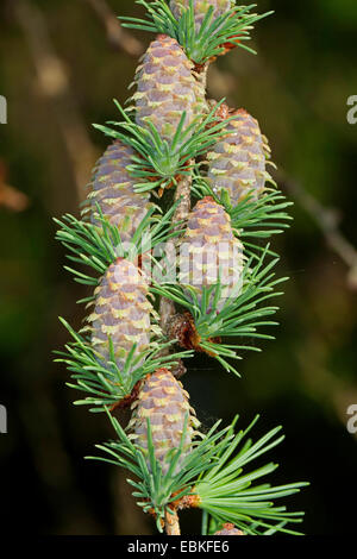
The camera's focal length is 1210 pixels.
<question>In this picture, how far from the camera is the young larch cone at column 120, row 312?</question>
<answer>The picture puts the young larch cone at column 120, row 312 at a depth of 32.0 centimeters.</answer>
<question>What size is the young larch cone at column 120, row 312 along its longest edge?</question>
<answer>The longest measurement of the young larch cone at column 120, row 312 is around 2.9 centimeters.</answer>
